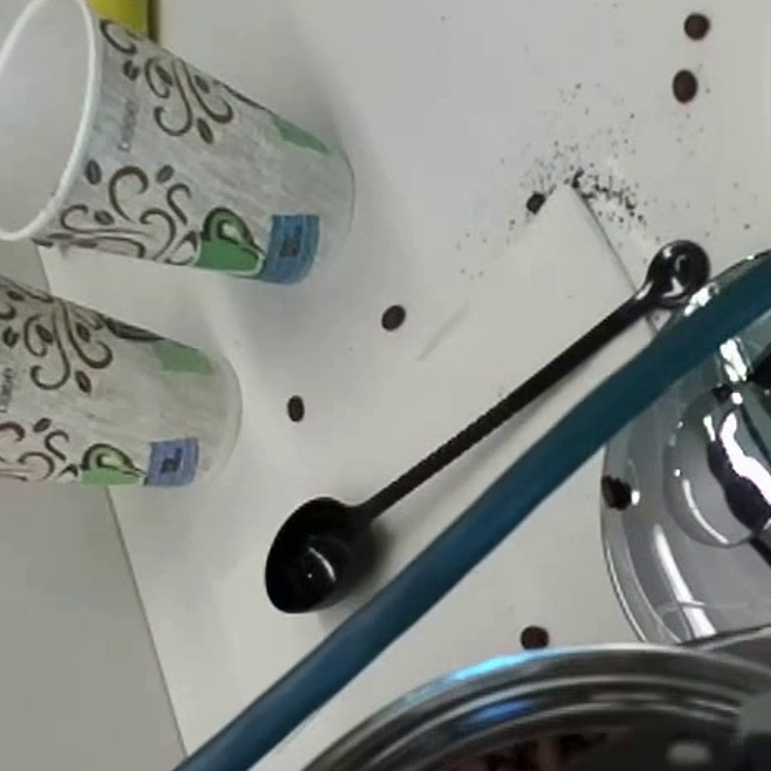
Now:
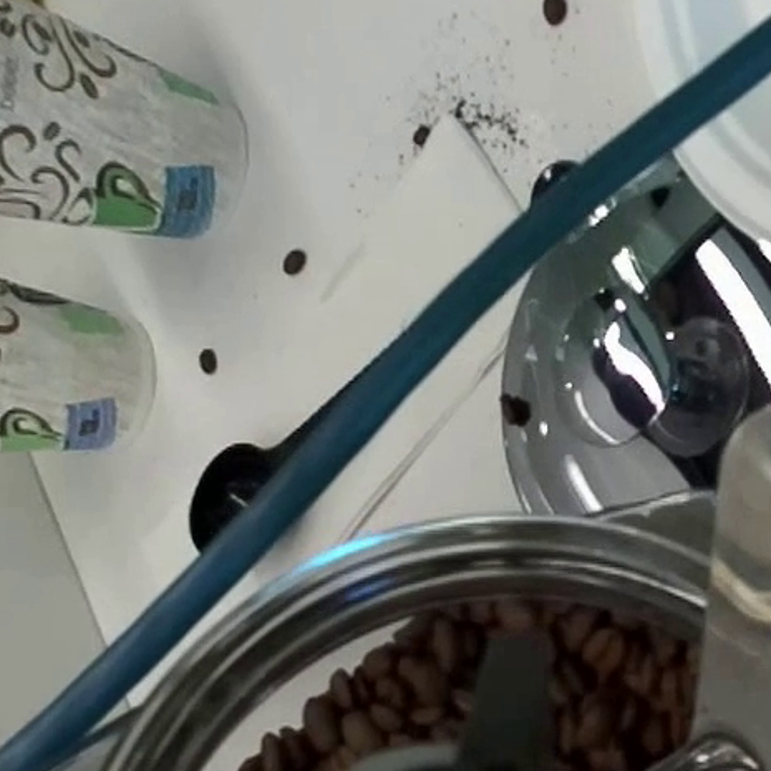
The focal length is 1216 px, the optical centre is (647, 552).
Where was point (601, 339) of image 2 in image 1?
[716, 431]
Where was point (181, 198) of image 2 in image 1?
[284, 245]
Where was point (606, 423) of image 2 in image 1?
[715, 519]
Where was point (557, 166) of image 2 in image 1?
[677, 246]
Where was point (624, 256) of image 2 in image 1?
[734, 339]
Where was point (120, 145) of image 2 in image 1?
[230, 190]
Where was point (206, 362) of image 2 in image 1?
[293, 409]
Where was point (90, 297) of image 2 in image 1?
[181, 334]
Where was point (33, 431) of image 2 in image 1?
[115, 467]
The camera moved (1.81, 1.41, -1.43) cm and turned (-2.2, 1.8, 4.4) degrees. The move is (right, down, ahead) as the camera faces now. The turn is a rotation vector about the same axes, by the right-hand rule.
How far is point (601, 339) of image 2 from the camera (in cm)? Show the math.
In image 1: (716, 431)
Lens distortion: small
With the camera's turn undone = (716, 431) rotated by (2.2, -1.8, -4.4) degrees = (667, 380)
Shift in x = 667 - 601 = 66 px
Pixels from centre = 667 - 647 = 20 px
Depth = (focal length · move right - pixels from centre · move ahead) / shift = (1216 · 1.81 - 20 · (-1.43)) / 66 = (2200.96 - (-28.6)) / 66 = 2229.56 / 66 = 33.8 cm
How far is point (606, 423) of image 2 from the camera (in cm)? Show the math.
In image 1: (715, 519)
Lens distortion: small
With the camera's turn undone = (715, 519) rotated by (2.2, -1.8, -4.4) degrees = (672, 469)
Shift in x = 672 - 606 = 66 px
Pixels from centre = 672 - 647 = 25 px
Depth = (focal length · move right - pixels from centre · move ahead) / shift = (1216 · 1.81 - 25 · (-1.43)) / 66 = (2200.96 - (-35.75)) / 66 = 2236.71 / 66 = 33.9 cm
